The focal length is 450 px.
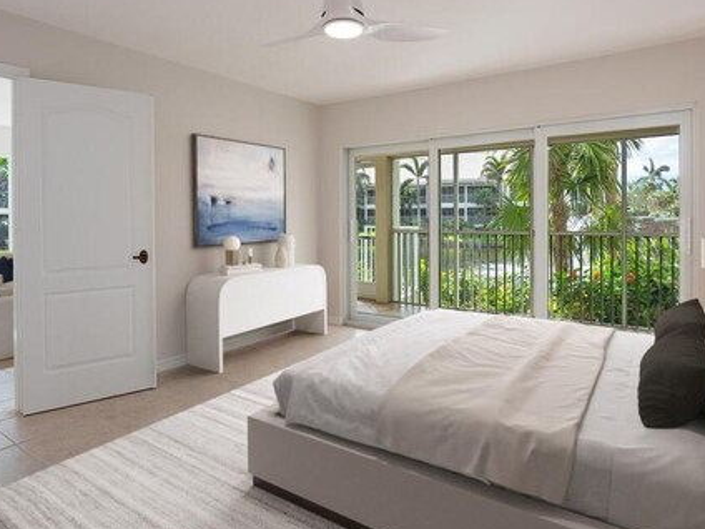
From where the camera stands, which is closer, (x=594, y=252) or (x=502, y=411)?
(x=502, y=411)

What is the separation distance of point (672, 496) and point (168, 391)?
317cm

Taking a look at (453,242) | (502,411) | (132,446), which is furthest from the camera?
(453,242)

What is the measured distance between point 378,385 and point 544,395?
667 millimetres

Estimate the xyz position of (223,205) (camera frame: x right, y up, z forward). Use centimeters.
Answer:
(-121, 58, 426)

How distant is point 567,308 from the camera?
13.9ft

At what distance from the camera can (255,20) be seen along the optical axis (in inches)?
114

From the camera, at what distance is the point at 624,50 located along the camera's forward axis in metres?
3.30

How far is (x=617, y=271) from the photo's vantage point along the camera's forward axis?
4042 mm

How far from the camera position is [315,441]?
1989 mm

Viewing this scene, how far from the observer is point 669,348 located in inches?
65.9

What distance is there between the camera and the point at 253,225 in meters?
4.56

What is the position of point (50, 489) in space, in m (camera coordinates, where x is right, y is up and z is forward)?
(-1.40, -1.03, 2.29)

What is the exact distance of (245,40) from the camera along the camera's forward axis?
3254 mm

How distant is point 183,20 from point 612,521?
3.45 meters

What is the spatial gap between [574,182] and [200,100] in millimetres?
3504

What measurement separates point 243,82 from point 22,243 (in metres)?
2.37

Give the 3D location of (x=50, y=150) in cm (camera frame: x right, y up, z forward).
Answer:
(-199, 77, 300)

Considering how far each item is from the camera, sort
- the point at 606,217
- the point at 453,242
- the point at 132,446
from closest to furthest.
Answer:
the point at 132,446, the point at 606,217, the point at 453,242

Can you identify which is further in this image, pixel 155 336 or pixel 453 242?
pixel 453 242

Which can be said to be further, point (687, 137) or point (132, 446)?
point (687, 137)

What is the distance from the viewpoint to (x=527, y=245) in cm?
437

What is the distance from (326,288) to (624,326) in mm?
3008
